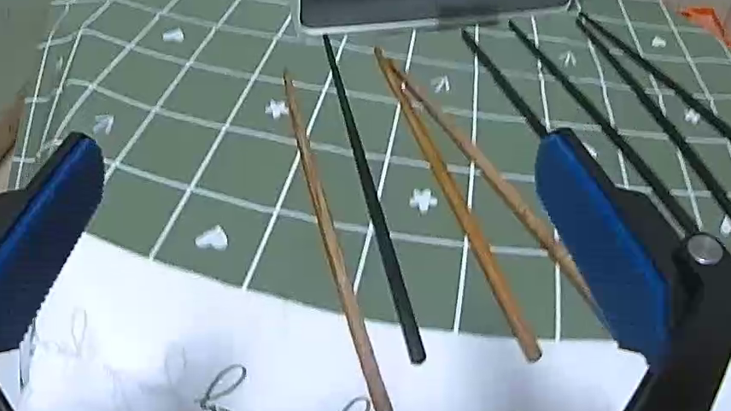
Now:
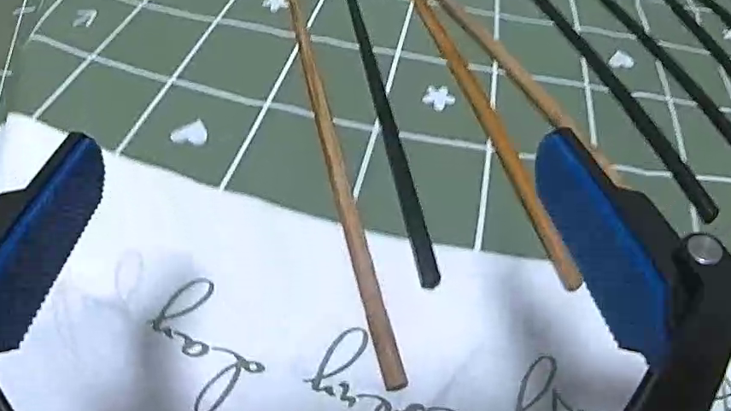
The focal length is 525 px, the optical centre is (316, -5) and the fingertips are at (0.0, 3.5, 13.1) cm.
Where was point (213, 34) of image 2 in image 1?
[223, 142]
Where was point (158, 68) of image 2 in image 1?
[177, 176]
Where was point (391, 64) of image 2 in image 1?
[381, 169]
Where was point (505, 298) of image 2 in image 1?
[478, 369]
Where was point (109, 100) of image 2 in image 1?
[136, 208]
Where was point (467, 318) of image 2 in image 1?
[447, 386]
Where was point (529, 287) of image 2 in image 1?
[497, 360]
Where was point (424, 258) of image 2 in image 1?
[413, 339]
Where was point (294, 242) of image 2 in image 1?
[307, 331]
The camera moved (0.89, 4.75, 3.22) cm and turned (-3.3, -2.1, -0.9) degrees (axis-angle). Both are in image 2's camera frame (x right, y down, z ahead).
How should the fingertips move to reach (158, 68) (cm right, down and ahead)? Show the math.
Match in image 1: (177, 176)
Lens distortion: too large to triangulate
Depth ~ 24.7 cm
Right of the camera ~ -7.8 cm
Down from the camera ~ 3.6 cm
From the fingertips = (right, down, depth) - fingertips = (-7.8, 3.6, 24.7) - (0.0, 3.5, 13.1) = (-7.8, 0.1, 11.6) cm
Between the fingers? no
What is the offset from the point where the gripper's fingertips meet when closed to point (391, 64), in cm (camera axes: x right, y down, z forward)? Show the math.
Match in image 1: (381, 169)
Lens distortion: too large to triangulate
Depth ~ 25.1 cm
Right of the camera = (x - centre x) * depth / focal length = (391 - 316) * 25.1 / 525 = 3.6 cm
Down from the camera = (y - centre y) * depth / focal length = (64 - (-5)) * 25.1 / 525 = 3.3 cm
From the fingertips = (right, down, depth) - fingertips = (3.6, 3.3, 25.1) - (0.0, 3.5, 13.1) = (3.6, -0.2, 12.0) cm
Between the fingers? no
